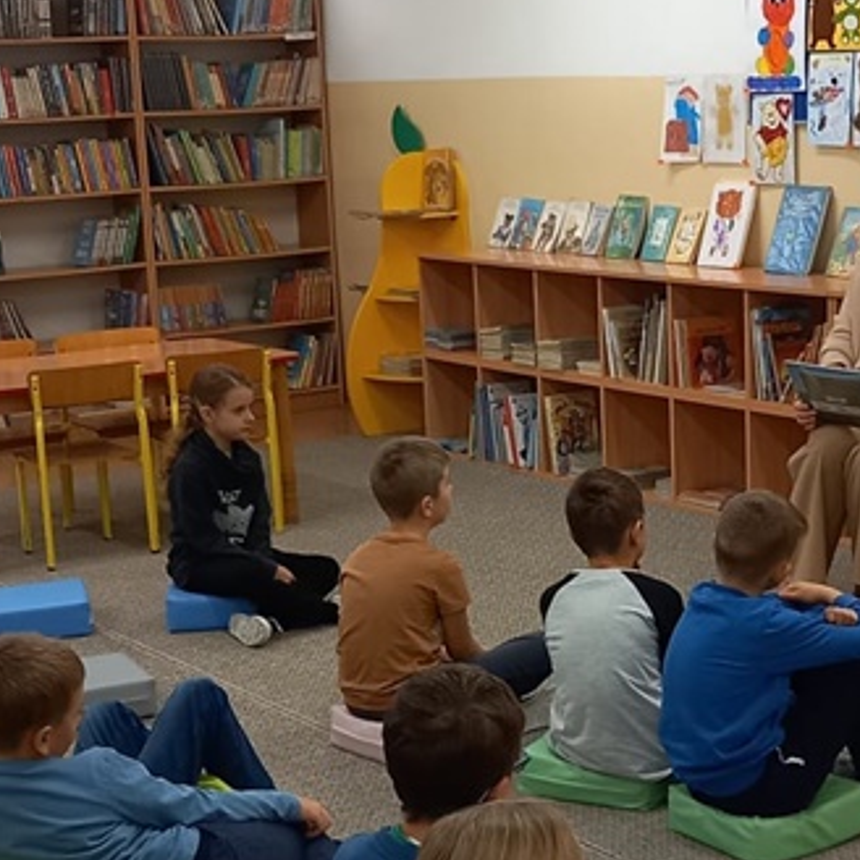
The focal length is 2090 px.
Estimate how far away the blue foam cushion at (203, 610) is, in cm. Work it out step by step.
Endpoints: (164, 594), (251, 611)
Actual size ≈ 26.4 cm
Size in the image = √((251 − 164)² + (611 − 594)²) = 89 px
Depth = focal length × actual size / size in the image = 2090 × 26.4 / 89 = 620.0 cm
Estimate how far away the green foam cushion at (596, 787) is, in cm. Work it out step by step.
Endpoints: (523, 755), (664, 805)
Actual size ≈ 32.9 cm
Size in the image = √((664 − 523)² + (805 − 755)²) = 150 px
Depth = focal length × actual size / size in the image = 2090 × 32.9 / 150 = 458.4 cm
